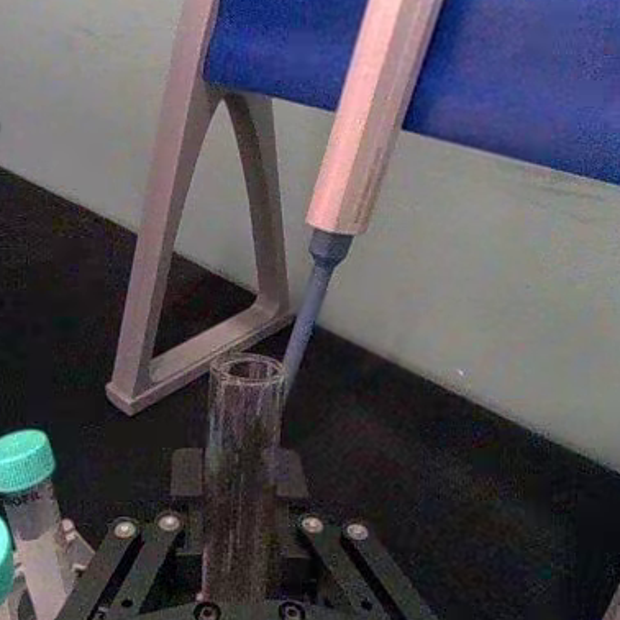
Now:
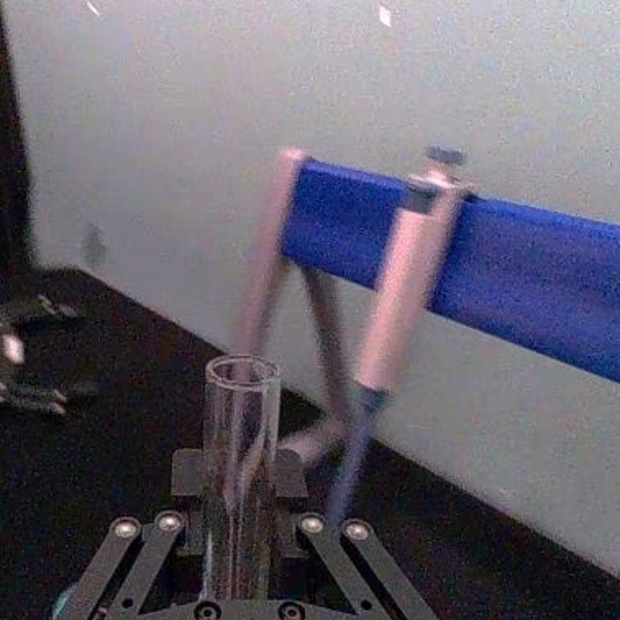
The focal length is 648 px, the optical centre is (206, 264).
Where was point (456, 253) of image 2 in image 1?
[444, 45]
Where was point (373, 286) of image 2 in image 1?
[329, 101]
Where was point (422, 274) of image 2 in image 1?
[399, 72]
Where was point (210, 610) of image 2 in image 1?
on the gripper
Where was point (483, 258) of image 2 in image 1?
[480, 46]
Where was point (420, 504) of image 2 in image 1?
[366, 390]
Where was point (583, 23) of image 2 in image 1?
out of view
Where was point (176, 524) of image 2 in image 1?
on the gripper
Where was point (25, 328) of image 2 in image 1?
out of view
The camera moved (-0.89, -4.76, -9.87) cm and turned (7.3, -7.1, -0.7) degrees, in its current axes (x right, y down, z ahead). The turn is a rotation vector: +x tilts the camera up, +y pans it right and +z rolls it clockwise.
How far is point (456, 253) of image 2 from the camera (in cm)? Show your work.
Same point in image 1: (444, 45)
Lens distortion: small
Without the rotation = (444, 45) rotated by (-7.3, 7.1, 0.7) degrees = (532, 128)
Parallax in y = 128 - 253 = -125 px
Pixels from centre = 128 - 264 = -136 px
Depth = (focal length · move down - pixels from centre · move ahead) / parallax = (648 · (-4.76) - (-136) · (-9.87)) / (-125) = (-3084.48 - 1342.32) / (-125) = -4426.8 / (-125) = 35.4 cm
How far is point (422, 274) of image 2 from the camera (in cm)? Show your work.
Same point in image 1: (399, 72)
Lens distortion: small
Without the rotation = (399, 72) rotated by (-7.3, 7.1, 0.7) degrees = (485, 155)
Parallax in y = 155 - 274 = -119 px
Pixels from centre = 155 - 264 = -109 px
Depth = (focal length · move down - pixels from centre · move ahead) / parallax = (648 · (-4.76) - (-109) · (-9.87)) / (-119) = (-3084.48 - 1075.83) / (-119) = -4160.31 / (-119) = 35.0 cm
